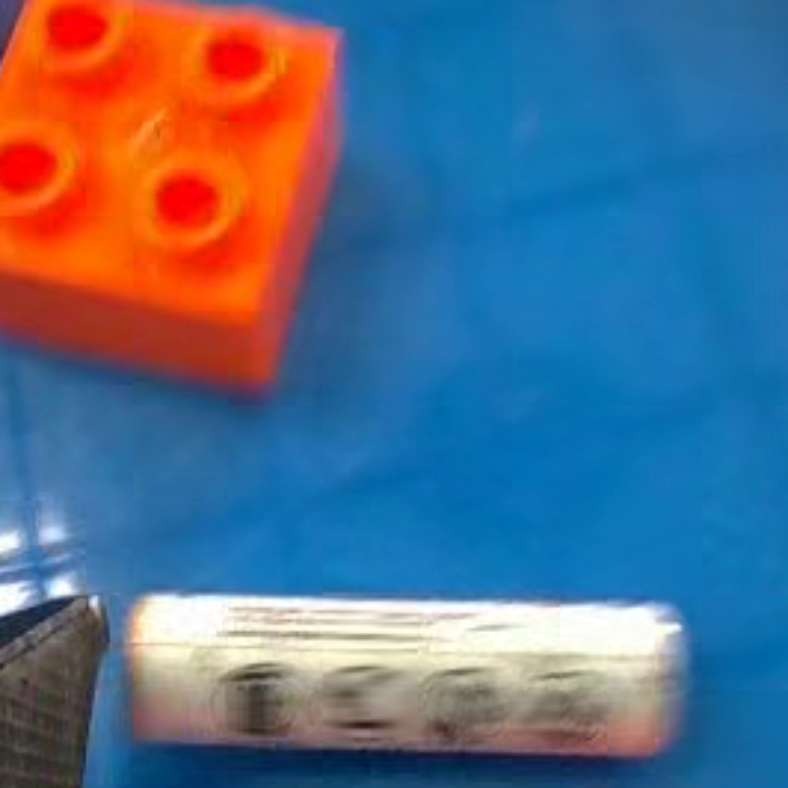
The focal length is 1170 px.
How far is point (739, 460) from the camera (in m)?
0.12
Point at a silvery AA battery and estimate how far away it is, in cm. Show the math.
Position in the image: (339, 673)
Edges: (128, 671), (681, 680)
Size in pixels = √((681 - 128)² + (680 - 671)²) = 553 px
True size ≈ 5.0 cm
Distance from the camera = focal length × true size / size in pixels = 1170 × 5.0 / 553 = 10.6 cm
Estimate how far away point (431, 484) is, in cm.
12.1
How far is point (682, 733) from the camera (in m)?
0.11
